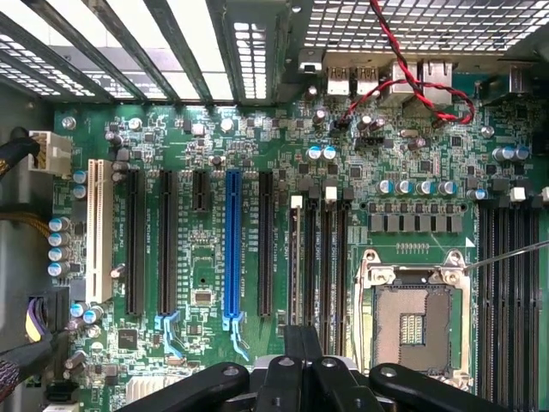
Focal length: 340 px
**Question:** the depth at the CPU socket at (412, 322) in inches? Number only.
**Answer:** 8.6

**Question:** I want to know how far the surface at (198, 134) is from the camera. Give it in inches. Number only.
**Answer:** 8.5

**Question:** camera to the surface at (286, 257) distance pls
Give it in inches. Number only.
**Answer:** 8.6

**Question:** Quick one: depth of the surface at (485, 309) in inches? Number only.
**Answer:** 8.5

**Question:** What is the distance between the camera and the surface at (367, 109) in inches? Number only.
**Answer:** 8.6

